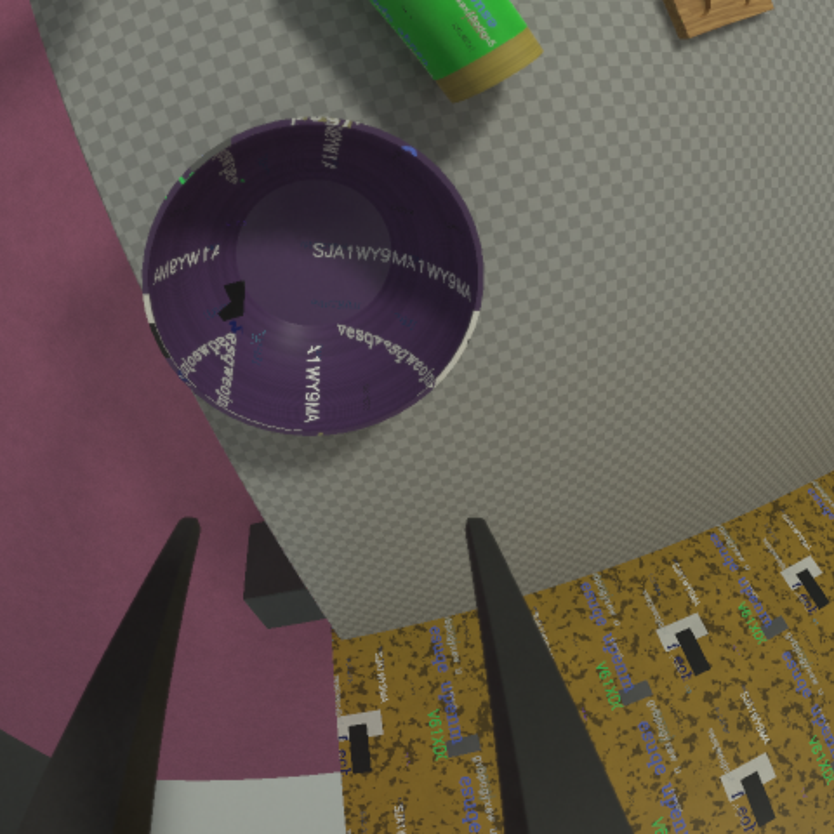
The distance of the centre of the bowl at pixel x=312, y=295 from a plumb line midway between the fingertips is 2.5 cm.
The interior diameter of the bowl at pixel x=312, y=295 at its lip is 16.2 cm.
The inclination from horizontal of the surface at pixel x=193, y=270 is 56°.
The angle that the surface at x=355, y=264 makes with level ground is 0°.
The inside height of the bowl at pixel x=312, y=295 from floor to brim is 6.4 cm.
